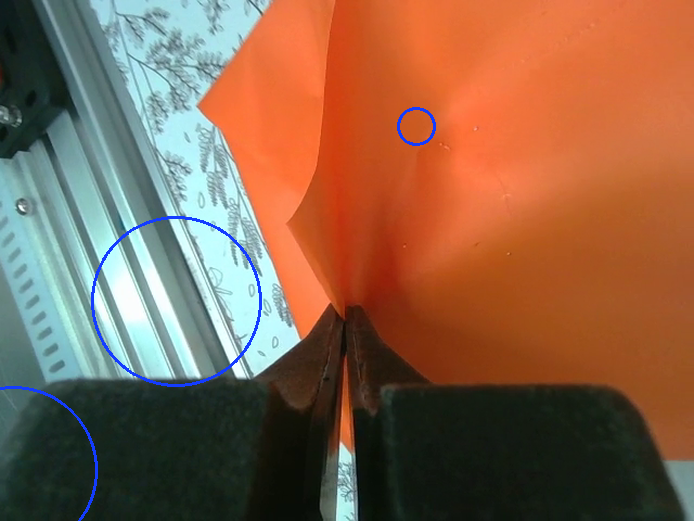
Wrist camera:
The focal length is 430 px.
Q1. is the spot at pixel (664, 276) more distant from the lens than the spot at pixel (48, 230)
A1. no

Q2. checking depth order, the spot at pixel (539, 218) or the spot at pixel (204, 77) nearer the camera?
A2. the spot at pixel (539, 218)

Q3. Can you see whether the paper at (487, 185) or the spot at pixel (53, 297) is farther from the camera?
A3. the spot at pixel (53, 297)

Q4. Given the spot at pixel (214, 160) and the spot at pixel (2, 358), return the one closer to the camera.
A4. the spot at pixel (214, 160)

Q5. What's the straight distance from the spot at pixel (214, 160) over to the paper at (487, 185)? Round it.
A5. 12 cm

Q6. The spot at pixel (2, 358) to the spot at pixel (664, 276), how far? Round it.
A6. 38 cm

